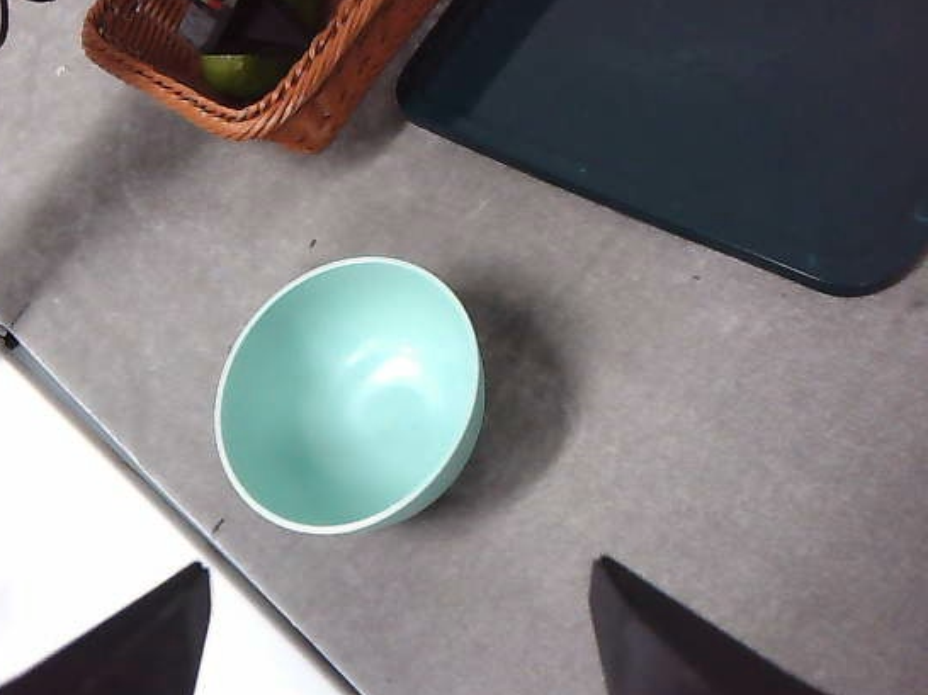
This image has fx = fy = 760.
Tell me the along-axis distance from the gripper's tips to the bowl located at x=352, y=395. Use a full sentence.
Only counting the approach direction, the bowl located at x=352, y=395 is forward of the fingertip plane by 238 mm.
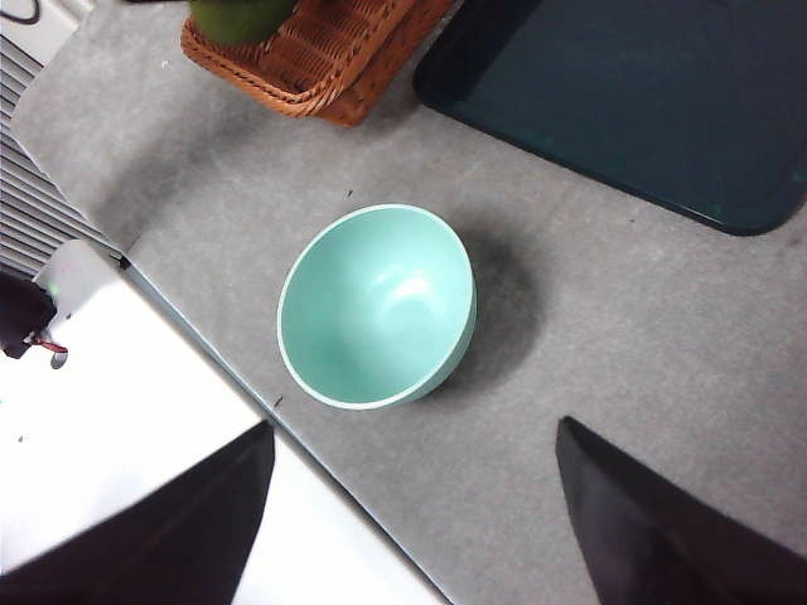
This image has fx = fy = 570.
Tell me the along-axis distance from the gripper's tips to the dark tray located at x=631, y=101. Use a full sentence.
Only counting the approach direction, the dark tray located at x=631, y=101 is forward of the fingertip plane by 268 mm.
